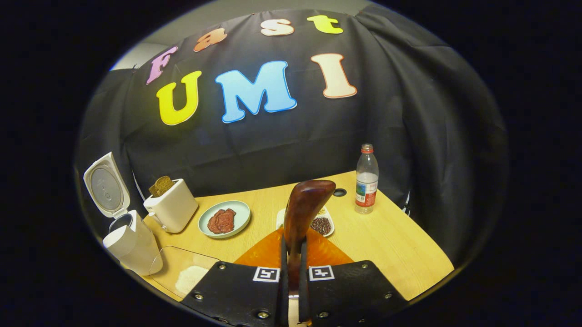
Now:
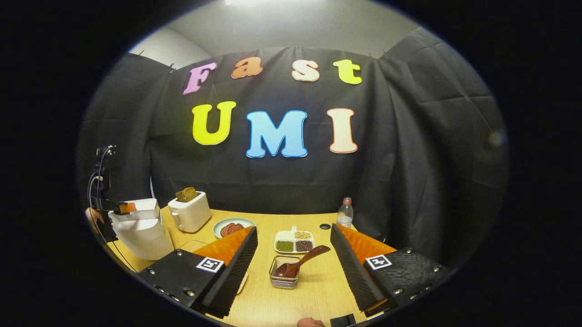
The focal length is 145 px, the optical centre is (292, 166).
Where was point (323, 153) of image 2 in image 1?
[316, 101]
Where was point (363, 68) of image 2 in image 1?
[341, 21]
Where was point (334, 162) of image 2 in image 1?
[332, 110]
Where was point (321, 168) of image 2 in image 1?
[317, 119]
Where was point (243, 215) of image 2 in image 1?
[233, 196]
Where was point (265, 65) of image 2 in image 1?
[230, 31]
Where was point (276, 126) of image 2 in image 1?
[252, 81]
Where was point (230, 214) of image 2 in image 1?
[218, 199]
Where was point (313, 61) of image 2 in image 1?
[284, 19]
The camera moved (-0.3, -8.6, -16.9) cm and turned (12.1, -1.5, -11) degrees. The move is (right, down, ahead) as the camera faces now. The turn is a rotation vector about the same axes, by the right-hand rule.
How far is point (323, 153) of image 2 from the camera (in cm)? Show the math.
Match in image 1: (316, 101)
Lens distortion: too large to triangulate
Depth by eye ≈ 81.4 cm
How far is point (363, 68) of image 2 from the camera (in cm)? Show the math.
Match in image 1: (341, 21)
Lens distortion: too large to triangulate
Depth by eye ≈ 77.9 cm
